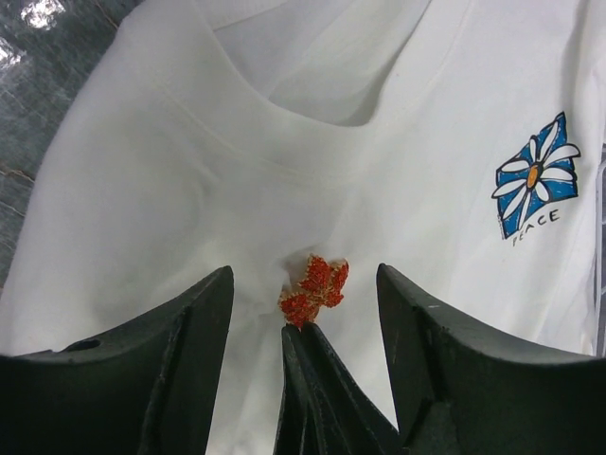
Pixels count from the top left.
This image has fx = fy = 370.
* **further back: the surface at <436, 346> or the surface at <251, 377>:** The surface at <251, 377>
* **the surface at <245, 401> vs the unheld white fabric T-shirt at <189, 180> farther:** The surface at <245, 401>
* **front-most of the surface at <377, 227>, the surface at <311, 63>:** The surface at <311, 63>
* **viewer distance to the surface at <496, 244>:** 28 centimeters
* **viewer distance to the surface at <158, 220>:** 14 centimeters
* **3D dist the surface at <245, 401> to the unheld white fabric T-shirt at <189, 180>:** 13 centimeters
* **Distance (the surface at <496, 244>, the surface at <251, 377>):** 20 centimeters
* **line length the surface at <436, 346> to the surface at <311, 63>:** 12 centimeters
